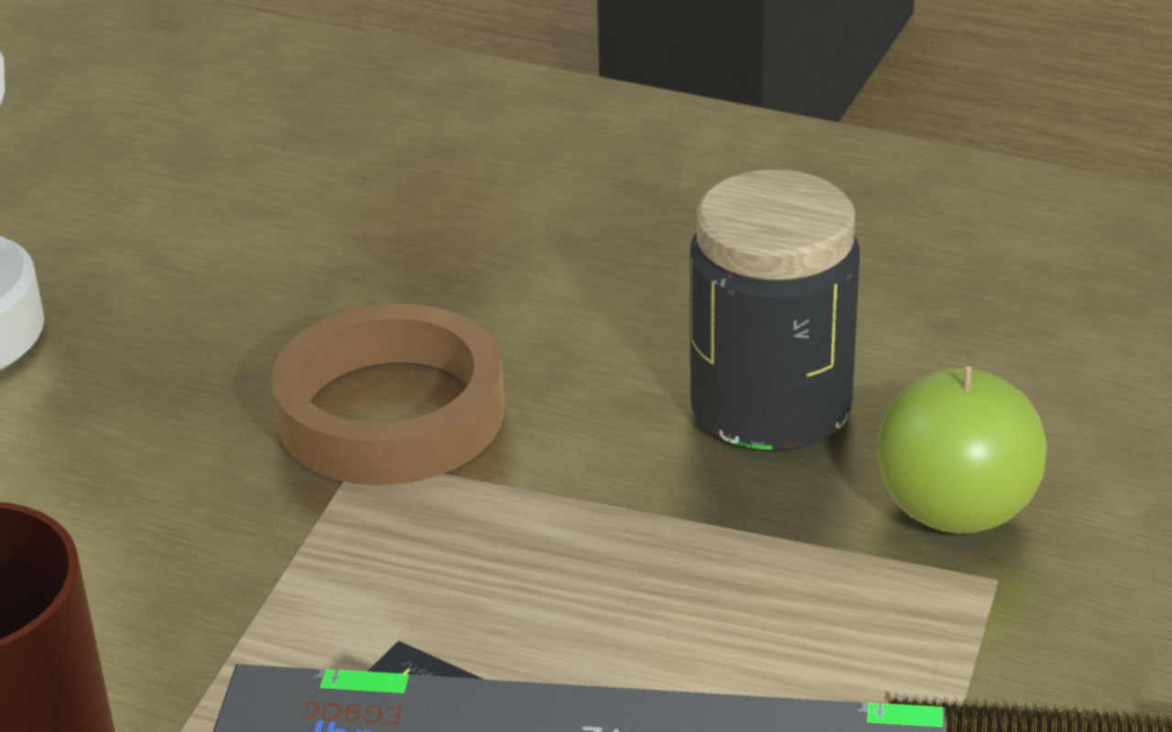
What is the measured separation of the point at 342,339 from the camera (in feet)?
3.348

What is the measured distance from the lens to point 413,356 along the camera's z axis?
1034 mm

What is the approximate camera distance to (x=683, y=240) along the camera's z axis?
1112 mm

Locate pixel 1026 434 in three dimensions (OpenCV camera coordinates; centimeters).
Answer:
(17.3, 2.7, 90.1)

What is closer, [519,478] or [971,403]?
[971,403]

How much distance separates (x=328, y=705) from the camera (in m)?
0.562

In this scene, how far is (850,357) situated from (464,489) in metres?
0.171

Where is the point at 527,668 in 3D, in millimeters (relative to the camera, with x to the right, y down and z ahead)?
(-22, 115, 875)

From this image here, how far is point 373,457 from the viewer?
0.957 meters

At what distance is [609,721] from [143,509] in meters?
0.448

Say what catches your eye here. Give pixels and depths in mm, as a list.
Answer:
- jar [774, 309]: 927 mm

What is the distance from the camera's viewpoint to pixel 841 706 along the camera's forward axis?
55.6cm

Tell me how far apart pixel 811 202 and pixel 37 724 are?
0.378 meters

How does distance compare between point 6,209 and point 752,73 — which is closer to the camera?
point 6,209

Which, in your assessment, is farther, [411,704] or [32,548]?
[32,548]

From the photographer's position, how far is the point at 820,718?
0.553 metres

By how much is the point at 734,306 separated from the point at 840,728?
0.398 metres

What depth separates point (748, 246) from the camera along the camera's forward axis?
91.8 cm
